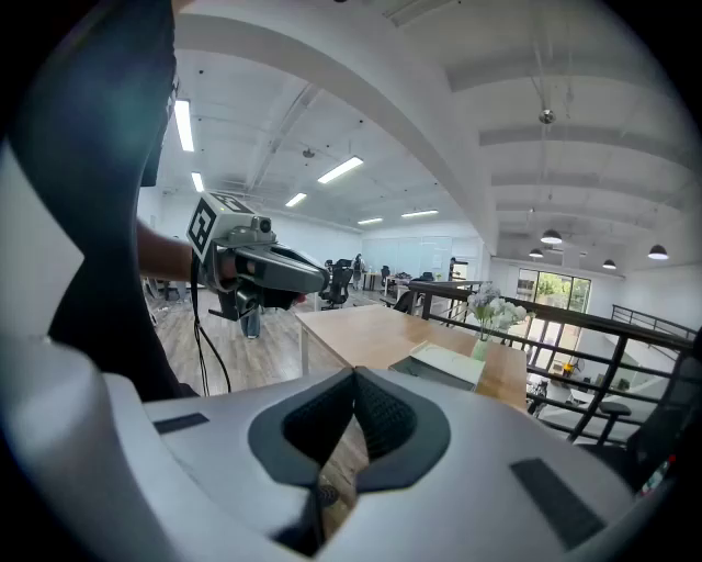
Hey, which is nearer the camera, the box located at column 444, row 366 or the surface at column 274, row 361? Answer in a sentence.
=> Between the box located at column 444, row 366 and the surface at column 274, row 361, the one that comes first in depth is the box located at column 444, row 366.
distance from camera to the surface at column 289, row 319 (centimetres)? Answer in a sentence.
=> The surface at column 289, row 319 has a depth from the camera of 288.3 centimetres.
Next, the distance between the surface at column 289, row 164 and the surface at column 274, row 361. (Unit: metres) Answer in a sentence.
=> The distance from the surface at column 289, row 164 to the surface at column 274, row 361 is 4.206 metres.
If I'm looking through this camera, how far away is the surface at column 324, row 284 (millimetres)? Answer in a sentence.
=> The surface at column 324, row 284 sits 168 millimetres from the camera.
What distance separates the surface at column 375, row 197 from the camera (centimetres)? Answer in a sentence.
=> The surface at column 375, row 197 sits 503.6 centimetres from the camera.
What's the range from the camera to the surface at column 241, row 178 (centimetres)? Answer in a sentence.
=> The estimated depth of the surface at column 241, row 178 from the camera is 355.3 centimetres.
